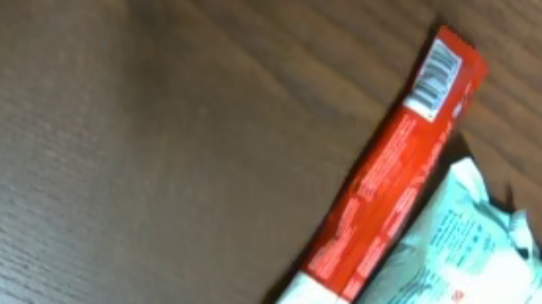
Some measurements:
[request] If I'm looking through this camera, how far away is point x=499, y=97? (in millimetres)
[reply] 294mm
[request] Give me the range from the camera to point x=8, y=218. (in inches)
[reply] 9.6in
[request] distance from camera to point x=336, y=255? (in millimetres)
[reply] 269mm
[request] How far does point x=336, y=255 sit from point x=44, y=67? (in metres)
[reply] 0.141m
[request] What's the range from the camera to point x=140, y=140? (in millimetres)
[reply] 256mm
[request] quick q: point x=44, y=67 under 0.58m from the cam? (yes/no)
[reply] Yes
